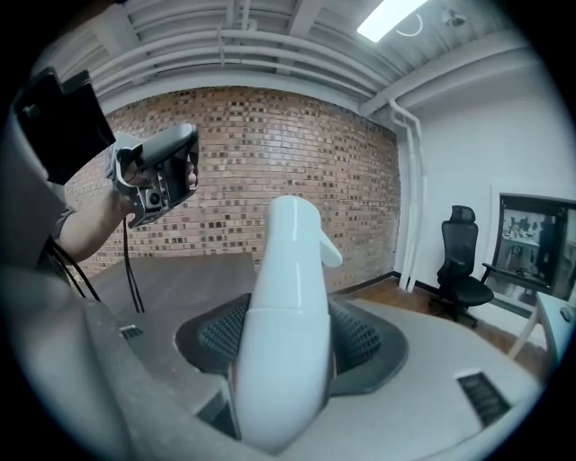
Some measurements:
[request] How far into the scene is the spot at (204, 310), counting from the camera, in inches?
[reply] From the viewpoint of this photo, the spot at (204, 310) is 16.2 inches away.
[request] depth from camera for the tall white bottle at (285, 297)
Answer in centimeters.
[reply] From the lens, the tall white bottle at (285, 297) is about 8.6 centimeters away.
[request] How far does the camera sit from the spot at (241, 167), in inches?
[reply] The spot at (241, 167) is at a depth of 42.9 inches.
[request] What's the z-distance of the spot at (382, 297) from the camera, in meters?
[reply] The spot at (382, 297) has a depth from the camera of 1.461 meters.
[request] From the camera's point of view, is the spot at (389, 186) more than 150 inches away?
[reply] No.
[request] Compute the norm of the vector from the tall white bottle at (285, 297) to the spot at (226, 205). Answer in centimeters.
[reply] The segment joining the tall white bottle at (285, 297) and the spot at (226, 205) has a length of 116.1 centimeters.
